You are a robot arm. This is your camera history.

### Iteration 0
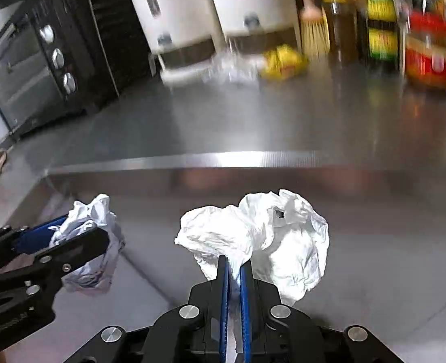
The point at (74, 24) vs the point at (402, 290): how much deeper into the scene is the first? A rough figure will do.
I'd say 172 mm.

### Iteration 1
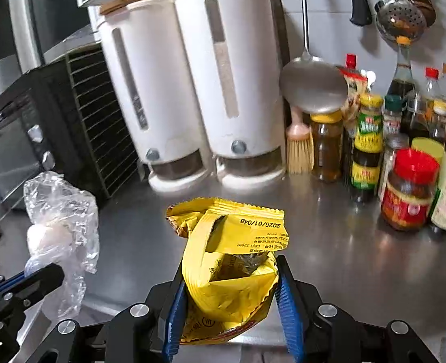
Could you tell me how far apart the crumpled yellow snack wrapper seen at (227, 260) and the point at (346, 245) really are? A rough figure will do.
The distance is about 289 mm.
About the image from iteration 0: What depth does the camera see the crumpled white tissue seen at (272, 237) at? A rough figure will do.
120 mm from the camera.
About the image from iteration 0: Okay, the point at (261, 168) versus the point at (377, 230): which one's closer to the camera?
The point at (261, 168), it seems.
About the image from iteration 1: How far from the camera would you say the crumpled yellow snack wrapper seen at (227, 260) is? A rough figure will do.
The depth is 99 mm.
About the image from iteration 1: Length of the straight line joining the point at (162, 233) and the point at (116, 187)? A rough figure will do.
Straight line: 251 mm.
